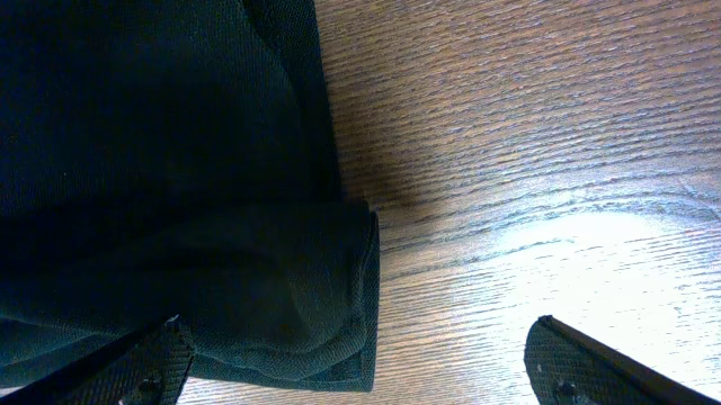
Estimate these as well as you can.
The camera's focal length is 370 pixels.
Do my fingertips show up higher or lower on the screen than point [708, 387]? Higher
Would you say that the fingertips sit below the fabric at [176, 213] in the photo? Yes
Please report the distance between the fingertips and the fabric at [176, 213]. About 8.0 cm
